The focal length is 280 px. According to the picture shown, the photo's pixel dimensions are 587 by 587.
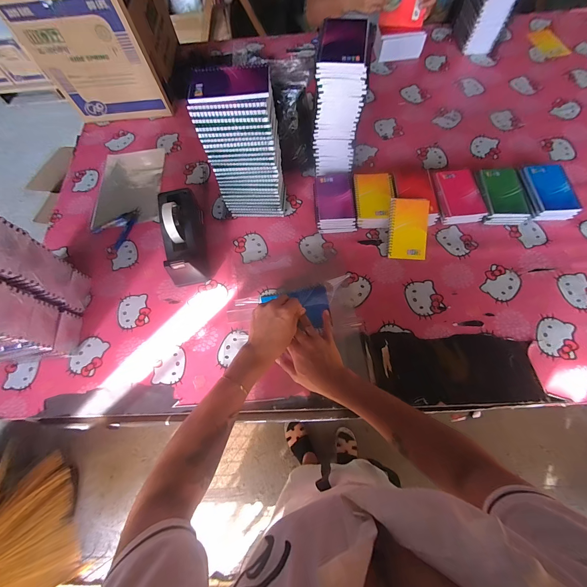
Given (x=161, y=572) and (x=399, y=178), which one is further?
(x=399, y=178)

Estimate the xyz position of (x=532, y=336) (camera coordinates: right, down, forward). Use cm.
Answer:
(47.9, 8.7, 56.0)

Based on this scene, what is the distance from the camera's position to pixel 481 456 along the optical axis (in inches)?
14.36

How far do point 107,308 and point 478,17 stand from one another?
4.274 feet

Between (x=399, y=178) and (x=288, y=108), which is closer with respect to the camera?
(x=288, y=108)

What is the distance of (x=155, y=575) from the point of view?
222 mm

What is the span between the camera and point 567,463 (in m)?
1.26

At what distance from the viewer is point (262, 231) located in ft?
2.25

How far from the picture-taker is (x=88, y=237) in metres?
0.73

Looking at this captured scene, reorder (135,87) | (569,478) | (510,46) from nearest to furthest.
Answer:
(135,87)
(510,46)
(569,478)

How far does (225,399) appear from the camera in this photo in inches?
15.55

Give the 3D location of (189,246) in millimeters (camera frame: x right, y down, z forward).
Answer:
(-228, -102, 611)

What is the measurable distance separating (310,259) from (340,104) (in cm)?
31.5

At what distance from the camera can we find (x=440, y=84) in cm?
86.1

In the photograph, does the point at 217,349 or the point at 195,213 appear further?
the point at 195,213

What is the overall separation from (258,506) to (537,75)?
188.5 cm

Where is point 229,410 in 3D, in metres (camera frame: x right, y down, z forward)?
(-0.090, 0.165, 0.392)

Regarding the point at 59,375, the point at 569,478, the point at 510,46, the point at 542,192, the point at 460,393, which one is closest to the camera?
the point at 460,393

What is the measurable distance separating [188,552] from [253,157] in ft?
1.90

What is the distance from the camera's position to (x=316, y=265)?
64.9 cm

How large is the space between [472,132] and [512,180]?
209 millimetres

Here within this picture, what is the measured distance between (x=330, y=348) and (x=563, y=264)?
570 millimetres

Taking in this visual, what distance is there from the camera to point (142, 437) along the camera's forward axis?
52.86 inches
